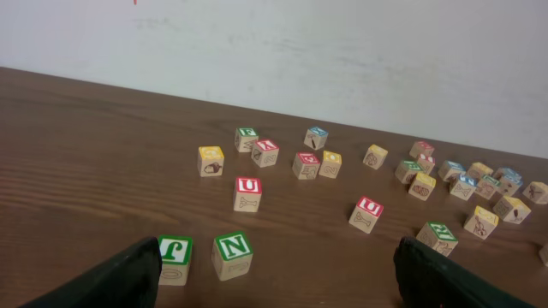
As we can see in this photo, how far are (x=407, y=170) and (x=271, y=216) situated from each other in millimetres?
265

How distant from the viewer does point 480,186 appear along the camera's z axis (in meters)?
0.501

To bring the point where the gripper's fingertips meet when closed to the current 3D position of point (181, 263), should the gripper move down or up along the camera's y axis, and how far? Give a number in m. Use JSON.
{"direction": "down", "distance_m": 0.059}

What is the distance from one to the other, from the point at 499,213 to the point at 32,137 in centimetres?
72.1

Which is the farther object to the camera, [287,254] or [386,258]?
[386,258]

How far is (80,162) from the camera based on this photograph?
35.4 cm

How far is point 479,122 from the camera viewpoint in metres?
0.684

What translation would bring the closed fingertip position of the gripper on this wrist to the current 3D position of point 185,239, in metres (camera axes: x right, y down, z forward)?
(-0.082, 0.044, 0.160)

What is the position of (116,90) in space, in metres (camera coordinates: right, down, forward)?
(-0.318, -0.129, 0.553)

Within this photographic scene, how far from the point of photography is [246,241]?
268 millimetres

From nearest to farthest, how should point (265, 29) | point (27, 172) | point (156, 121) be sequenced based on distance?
1. point (27, 172)
2. point (156, 121)
3. point (265, 29)

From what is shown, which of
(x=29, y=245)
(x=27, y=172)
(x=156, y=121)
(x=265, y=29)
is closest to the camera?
(x=29, y=245)

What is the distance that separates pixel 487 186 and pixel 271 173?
393 mm

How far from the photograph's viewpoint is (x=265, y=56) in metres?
0.562

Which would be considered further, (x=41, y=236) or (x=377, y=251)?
(x=377, y=251)

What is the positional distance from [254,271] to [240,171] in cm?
16.7

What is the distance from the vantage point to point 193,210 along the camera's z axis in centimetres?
32.9

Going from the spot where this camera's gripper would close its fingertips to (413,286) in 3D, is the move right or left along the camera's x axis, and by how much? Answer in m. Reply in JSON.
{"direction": "right", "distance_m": 0.041}

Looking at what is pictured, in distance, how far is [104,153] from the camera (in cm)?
38.1

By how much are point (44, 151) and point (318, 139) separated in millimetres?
406

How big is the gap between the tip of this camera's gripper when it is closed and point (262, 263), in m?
0.208

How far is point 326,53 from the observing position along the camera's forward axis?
568 millimetres

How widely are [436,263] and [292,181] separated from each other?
0.346 meters

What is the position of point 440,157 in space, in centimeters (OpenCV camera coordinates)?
(36.4, 0.7, 61.1)

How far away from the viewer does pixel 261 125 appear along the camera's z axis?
55.6cm

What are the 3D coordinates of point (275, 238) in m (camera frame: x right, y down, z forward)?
(-0.001, 0.096, 0.319)

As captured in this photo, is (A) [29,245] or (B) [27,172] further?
(B) [27,172]
